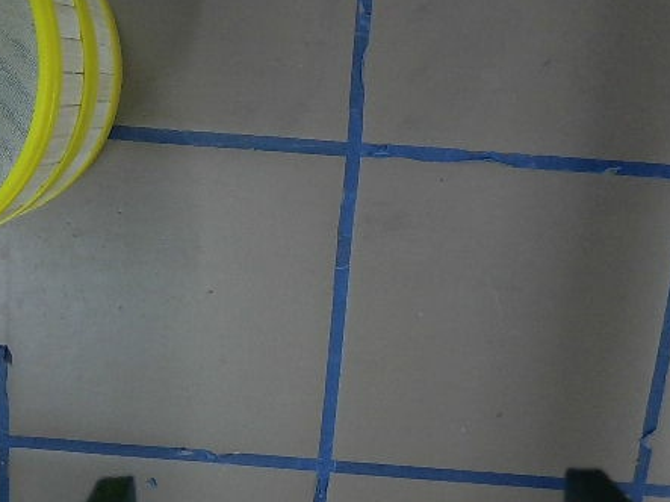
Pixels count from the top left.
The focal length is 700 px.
1. Quick one: depth of the spot at pixel <642, 18>?
18.4 in.
2. Please estimate how far the spot at pixel <642, 18> lies from the spot at pixel <257, 100>.
10.1 in.
3. What is the depth value of the spot at pixel <369, 136>?
18.9 in.
4. Let me know the depth of the spot at pixel <274, 141>.
18.9 in.
5. what depth is the spot at pixel <257, 100> at
18.6 in.
6. Please verify whether the lens is less than 40 in from the spot at pixel <223, 399>. True or false?
True.
